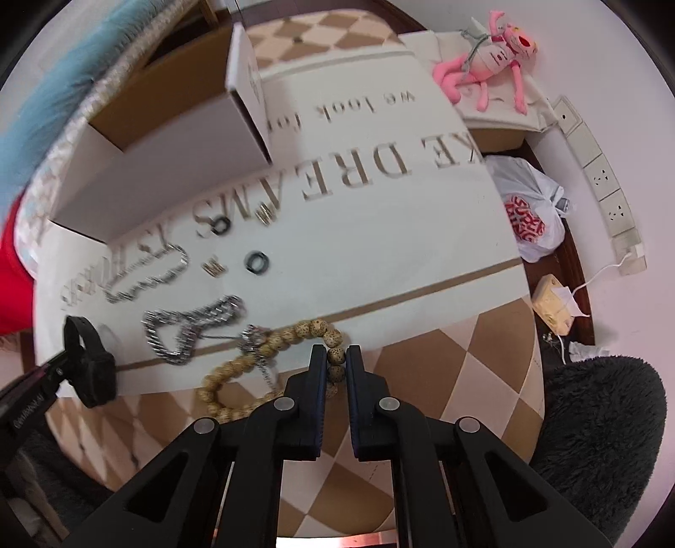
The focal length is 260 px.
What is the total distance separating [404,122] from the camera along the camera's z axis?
161 millimetres

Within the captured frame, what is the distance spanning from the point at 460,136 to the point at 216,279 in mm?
202

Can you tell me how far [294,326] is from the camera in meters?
0.143

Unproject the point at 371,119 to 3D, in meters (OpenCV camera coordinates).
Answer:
(0.027, -0.125, 0.164)

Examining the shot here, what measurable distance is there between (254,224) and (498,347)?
0.559ft

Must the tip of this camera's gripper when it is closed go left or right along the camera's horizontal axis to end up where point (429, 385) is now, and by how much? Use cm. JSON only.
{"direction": "right", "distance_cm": 5.2}

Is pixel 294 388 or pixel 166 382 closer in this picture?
pixel 294 388

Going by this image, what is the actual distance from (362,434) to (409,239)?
4.42 inches

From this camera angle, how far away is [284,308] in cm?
14.7

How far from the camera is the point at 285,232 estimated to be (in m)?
0.154

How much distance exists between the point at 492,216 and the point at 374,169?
0.084 m

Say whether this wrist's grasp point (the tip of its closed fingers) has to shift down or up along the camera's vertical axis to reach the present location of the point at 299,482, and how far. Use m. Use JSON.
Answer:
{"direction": "down", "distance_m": 0.086}

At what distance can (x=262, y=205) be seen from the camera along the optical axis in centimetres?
15.9

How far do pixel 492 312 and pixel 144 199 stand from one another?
0.249 metres

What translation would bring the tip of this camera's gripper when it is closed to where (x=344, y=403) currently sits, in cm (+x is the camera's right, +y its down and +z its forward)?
(0.4, 2.9, 0.6)

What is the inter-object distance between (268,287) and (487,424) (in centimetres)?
16.1

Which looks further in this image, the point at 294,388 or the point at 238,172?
the point at 238,172

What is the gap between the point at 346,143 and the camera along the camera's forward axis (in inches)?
6.36

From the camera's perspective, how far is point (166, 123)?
9.7 cm

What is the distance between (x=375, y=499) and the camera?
12.2cm

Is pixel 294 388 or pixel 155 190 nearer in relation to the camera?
pixel 294 388

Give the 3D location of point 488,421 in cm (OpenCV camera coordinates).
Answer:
(9.5, 8.3, 12.5)

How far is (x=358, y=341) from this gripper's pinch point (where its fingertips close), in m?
0.017

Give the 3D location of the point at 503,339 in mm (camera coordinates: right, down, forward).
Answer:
(102, 32, 132)

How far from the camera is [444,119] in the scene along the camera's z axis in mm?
160
